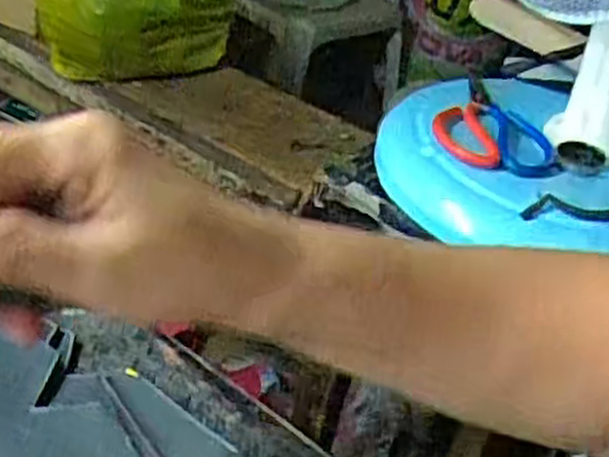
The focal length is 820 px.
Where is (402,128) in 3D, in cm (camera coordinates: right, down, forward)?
(8.8, -9.0, 74.0)

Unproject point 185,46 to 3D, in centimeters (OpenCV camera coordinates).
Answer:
(-18.0, -27.4, 121.5)

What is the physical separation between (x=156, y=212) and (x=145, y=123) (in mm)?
945

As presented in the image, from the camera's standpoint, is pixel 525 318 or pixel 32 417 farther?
pixel 32 417

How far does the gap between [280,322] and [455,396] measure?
0.298ft

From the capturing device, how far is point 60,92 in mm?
1301

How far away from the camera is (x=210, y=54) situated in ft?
4.16

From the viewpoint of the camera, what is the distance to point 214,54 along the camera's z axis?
1267 millimetres

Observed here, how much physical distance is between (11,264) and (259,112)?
2.956 feet

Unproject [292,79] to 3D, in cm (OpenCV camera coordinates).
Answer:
(-2.9, -34.7, 188.8)

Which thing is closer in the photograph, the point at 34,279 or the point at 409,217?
the point at 34,279

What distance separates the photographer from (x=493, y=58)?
6.631ft

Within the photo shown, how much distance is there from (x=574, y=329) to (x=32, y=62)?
46.78 inches

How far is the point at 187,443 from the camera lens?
0.37 metres

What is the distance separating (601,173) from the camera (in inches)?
27.58

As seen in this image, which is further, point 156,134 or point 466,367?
point 156,134

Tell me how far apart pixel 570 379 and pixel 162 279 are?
182 mm

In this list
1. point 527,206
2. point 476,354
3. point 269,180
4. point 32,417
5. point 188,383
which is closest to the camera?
point 476,354

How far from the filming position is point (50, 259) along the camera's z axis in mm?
232

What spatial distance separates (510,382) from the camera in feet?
1.11

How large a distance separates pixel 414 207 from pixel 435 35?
1.30 meters

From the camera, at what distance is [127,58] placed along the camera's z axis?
1.20 metres

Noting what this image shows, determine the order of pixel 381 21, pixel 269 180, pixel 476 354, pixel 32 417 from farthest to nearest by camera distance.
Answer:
pixel 381 21
pixel 269 180
pixel 32 417
pixel 476 354
